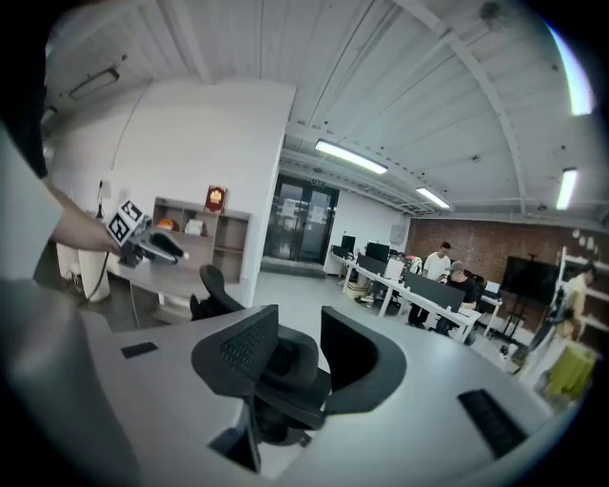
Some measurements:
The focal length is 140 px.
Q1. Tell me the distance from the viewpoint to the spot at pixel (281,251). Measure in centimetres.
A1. ~404.0cm.

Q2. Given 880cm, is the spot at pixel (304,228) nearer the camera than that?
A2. Yep.

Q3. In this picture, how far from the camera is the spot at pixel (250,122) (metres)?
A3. ~1.123m.

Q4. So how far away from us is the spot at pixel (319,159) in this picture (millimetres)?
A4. ~2714mm.

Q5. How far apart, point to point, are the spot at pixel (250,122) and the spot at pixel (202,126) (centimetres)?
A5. ~48.9cm.

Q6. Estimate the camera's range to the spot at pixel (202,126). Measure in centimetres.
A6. ~101.7cm.

